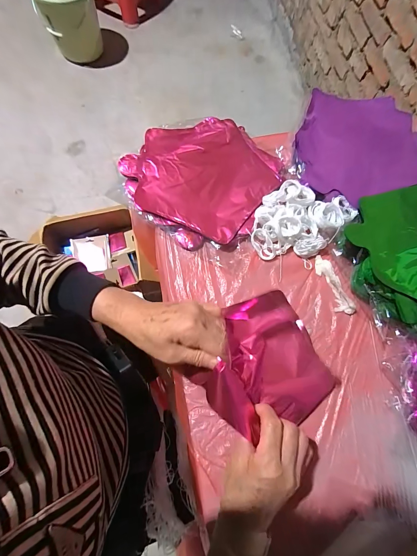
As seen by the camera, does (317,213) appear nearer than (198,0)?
Yes

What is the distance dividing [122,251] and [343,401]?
2.634ft

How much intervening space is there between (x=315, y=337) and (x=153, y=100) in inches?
60.60

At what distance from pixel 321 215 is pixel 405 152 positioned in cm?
21.7

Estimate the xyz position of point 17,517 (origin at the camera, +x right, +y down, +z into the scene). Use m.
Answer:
(-0.122, 0.154, 0.164)

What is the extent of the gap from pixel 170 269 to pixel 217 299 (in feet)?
0.297

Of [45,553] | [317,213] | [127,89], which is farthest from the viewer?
[127,89]

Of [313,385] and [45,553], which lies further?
[313,385]

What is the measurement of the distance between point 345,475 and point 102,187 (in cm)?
135.1

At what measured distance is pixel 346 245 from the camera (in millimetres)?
398

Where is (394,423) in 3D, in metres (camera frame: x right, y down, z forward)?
(0.260, 0.204, 0.336)

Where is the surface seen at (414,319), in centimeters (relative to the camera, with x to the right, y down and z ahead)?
(29.7, 6.1, 35.1)

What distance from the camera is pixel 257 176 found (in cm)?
45.2

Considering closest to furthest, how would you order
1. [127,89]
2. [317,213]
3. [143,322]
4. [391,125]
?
1. [143,322]
2. [317,213]
3. [391,125]
4. [127,89]

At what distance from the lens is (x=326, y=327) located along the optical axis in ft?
1.279

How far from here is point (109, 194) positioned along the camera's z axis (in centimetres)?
42.9

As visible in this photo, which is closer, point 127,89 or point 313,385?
point 313,385

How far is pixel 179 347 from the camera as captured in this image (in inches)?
11.44

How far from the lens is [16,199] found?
48.60 inches

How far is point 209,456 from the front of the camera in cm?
33.3

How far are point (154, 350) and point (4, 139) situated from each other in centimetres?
160.9

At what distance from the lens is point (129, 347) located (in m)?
0.536

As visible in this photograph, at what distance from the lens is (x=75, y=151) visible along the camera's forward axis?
1367 mm
